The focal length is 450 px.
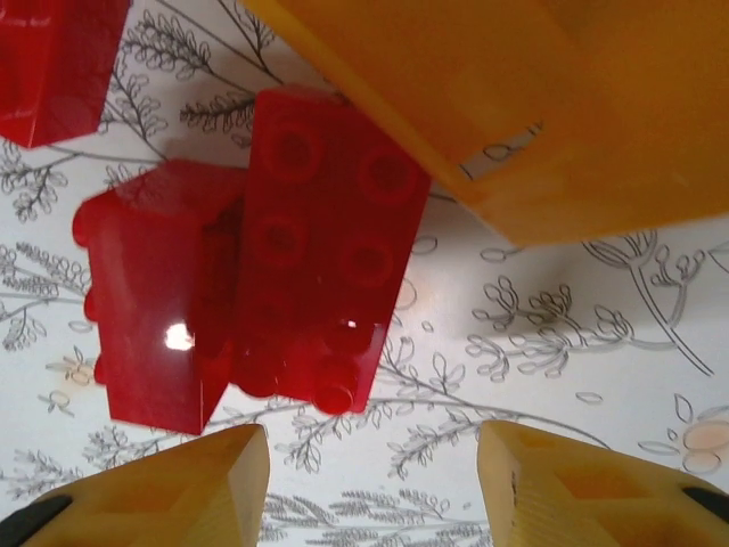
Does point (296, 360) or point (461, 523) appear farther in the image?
point (461, 523)

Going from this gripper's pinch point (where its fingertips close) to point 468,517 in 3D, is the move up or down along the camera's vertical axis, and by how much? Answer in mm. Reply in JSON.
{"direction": "down", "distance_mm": 43}

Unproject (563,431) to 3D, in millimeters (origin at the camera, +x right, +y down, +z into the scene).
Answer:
(54, 44, 122)

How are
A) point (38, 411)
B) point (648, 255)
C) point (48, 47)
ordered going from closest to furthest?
point (48, 47) < point (648, 255) < point (38, 411)

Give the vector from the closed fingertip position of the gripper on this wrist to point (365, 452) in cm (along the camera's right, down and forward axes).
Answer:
(-0.2, 1.8, 3.9)

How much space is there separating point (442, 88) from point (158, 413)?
0.079 m

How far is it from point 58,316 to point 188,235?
2.97 inches

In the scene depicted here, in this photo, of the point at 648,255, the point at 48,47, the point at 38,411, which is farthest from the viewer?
the point at 38,411

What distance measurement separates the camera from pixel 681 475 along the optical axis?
0.218 feet

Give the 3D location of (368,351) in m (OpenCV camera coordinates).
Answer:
(0.000, 0.016, 0.090)

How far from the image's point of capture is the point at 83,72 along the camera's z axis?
0.082 metres

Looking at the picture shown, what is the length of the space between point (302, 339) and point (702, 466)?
12.0cm

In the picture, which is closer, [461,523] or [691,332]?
[691,332]

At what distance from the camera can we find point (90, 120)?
0.298 ft

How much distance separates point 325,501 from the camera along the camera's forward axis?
0.144 m

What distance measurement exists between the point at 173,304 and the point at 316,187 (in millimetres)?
31

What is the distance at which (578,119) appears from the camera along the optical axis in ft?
0.150

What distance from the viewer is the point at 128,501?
6.7 centimetres

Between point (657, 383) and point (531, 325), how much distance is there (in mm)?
38

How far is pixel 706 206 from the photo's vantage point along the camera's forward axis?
0.131ft

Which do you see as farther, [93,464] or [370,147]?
[93,464]

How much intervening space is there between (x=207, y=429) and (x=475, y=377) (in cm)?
8.0

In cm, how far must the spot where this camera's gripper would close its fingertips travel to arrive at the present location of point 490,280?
4.5

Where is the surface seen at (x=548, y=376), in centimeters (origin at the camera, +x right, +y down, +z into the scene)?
(4.7, 2.7, 11.4)

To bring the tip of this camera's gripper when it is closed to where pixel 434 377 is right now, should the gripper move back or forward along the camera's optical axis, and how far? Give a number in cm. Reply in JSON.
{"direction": "forward", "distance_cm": 2.4}

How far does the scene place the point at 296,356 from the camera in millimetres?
92

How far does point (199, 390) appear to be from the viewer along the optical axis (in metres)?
0.085
